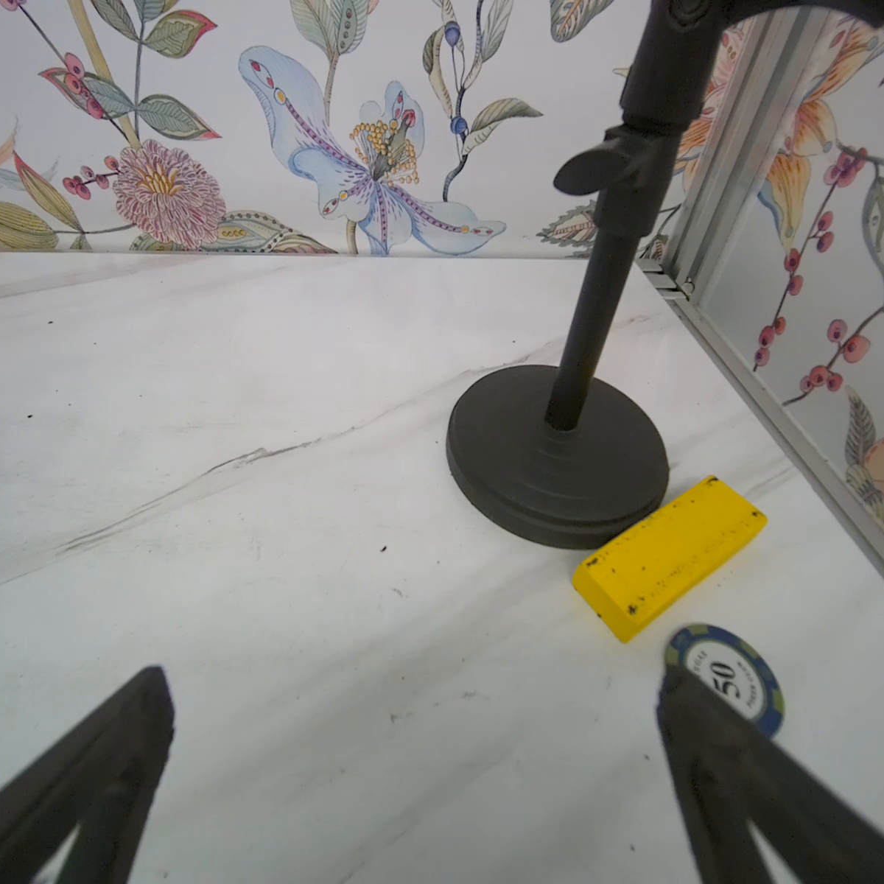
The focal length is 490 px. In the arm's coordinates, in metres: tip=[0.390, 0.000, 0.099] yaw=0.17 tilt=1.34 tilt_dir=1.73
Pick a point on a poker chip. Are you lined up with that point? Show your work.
Poker chip: at (706, 649)
Spot straight below the gripper: (404, 834)
Offset right in the picture ≈ 0.116 m
Offset up in the picture ≈ 0.055 m
Picture right, in the arm's axes = (cos(yaw), sin(yaw)) = (cos(0.17), sin(0.17)) = (0.986, 0.169)
Picture up, in the arm's axes = (-sin(yaw), cos(yaw)) = (-0.169, 0.986)
Move = offset right · picture right + offset up · picture up = 0.116 · (0.986, 0.169) + 0.055 · (-0.169, 0.986) = (0.105, 0.074) m
Target = tip + move = (0.390, 0.000) + (0.105, 0.074) = (0.495, 0.074) m
Length of the move = √(0.105² + 0.074²) = 0.128 m
Lined up (within 0.02 m)? 0.128 ≥ 0.02, so no
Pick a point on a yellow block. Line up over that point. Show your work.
Yellow block: at (687, 538)
Spot straight below the gripper: (404, 834)
Offset right in the picture ≈ 0.118 m
Offset up in the picture ≈ 0.093 m
Picture right, in the arm's axes = (cos(yaw), sin(yaw)) = (cos(0.17), sin(0.17)) = (0.986, 0.169)
Picture up, in the arm's axes = (-sin(yaw), cos(yaw)) = (-0.169, 0.986)
Move = offset right · picture right + offset up · picture up = 0.118 · (0.986, 0.169) + 0.093 · (-0.169, 0.986) = (0.101, 0.112) m
Target = tip + move = (0.390, 0.000) + (0.101, 0.112) = (0.491, 0.112) m
Length of the move = √(0.101² + 0.112²) = 0.151 m
Lined up before the move (within 0.02 m)? 0.151 ≥ 0.02, so no
